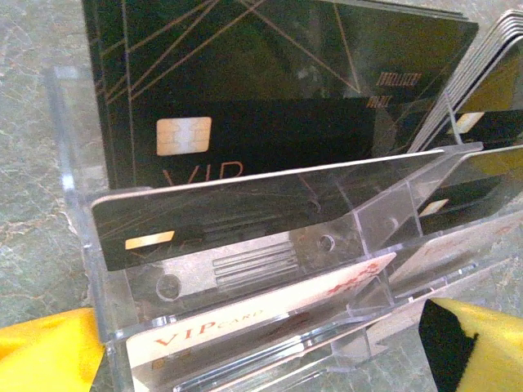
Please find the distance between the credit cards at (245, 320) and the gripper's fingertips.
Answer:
0.8 cm.
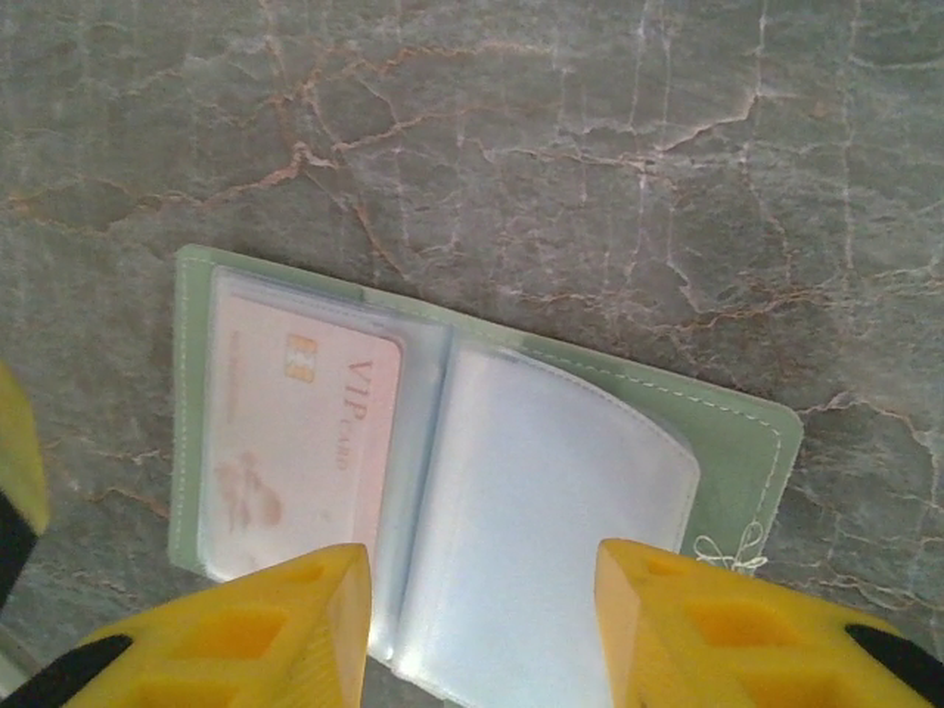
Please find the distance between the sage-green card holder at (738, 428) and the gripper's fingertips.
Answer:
6.1 cm.
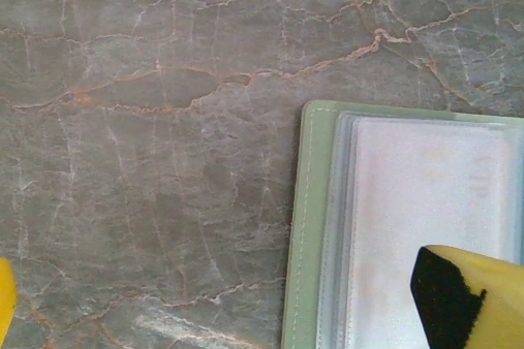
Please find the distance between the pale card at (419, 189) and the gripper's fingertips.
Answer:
9.2 cm.
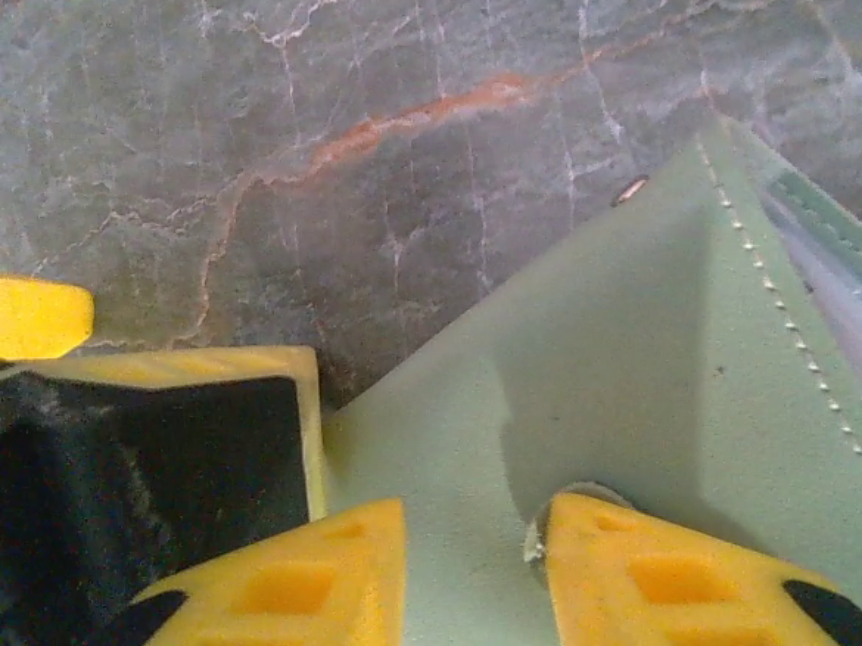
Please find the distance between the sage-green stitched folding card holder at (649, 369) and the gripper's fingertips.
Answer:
3.7 cm.
